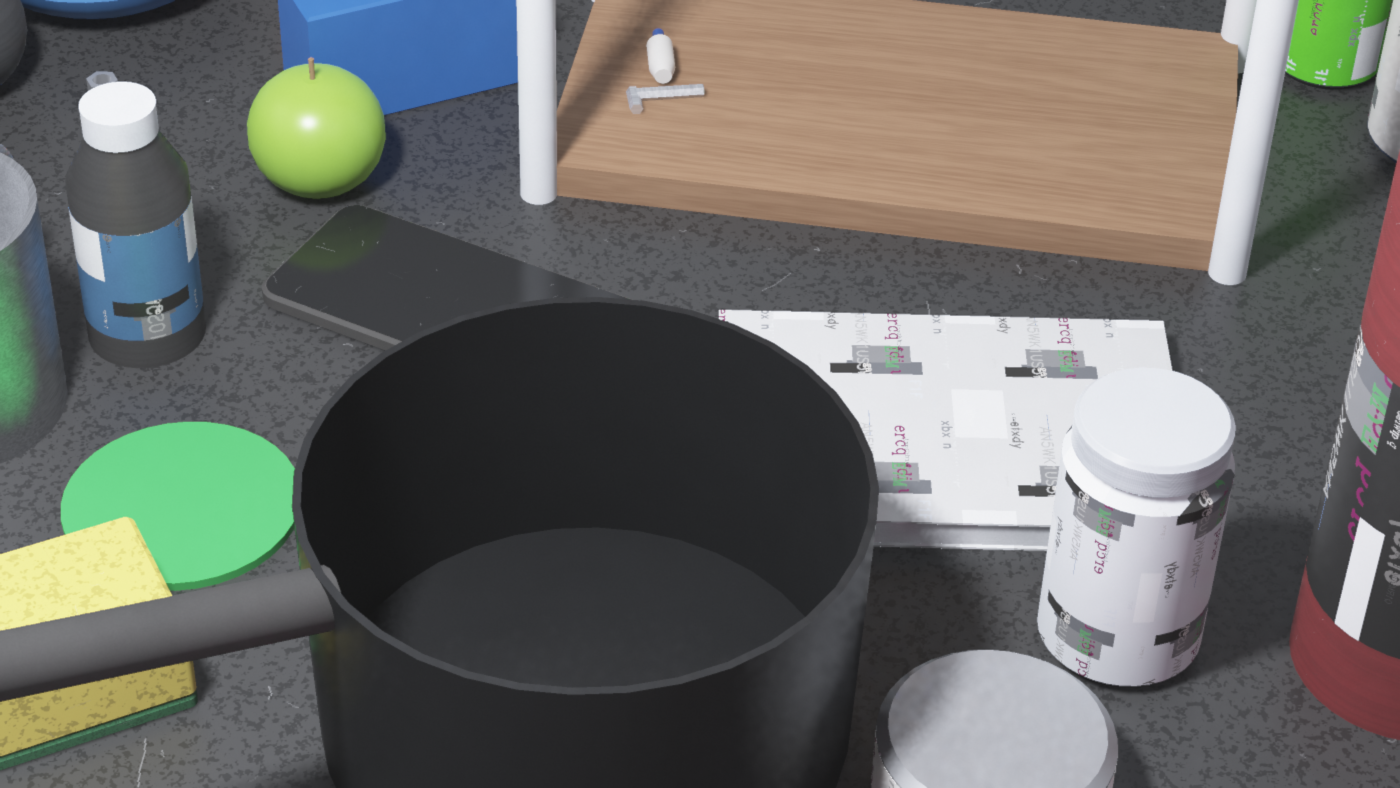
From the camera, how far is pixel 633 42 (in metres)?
1.351

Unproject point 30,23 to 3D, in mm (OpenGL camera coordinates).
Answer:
(-325, 180, -1380)

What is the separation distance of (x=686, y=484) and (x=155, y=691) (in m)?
0.214

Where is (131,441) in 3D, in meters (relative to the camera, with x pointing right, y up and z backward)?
(-0.229, -0.019, -1.146)

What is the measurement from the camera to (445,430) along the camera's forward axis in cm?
106.0

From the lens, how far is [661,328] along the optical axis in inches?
41.25

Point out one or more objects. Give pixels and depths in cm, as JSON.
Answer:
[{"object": "hex key", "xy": [661, 94], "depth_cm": 131.2}]

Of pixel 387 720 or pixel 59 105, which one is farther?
pixel 59 105

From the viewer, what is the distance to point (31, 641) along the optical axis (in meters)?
0.883

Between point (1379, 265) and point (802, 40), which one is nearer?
point (1379, 265)

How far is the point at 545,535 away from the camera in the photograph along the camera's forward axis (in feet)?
3.643

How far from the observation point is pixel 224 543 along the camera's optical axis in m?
1.103

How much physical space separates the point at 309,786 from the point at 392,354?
15.7 cm

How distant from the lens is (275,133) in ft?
4.079

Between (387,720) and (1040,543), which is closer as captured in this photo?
(387,720)

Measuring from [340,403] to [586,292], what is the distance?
9.29 inches

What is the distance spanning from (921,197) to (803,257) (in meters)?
0.060

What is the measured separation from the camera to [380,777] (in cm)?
96.5
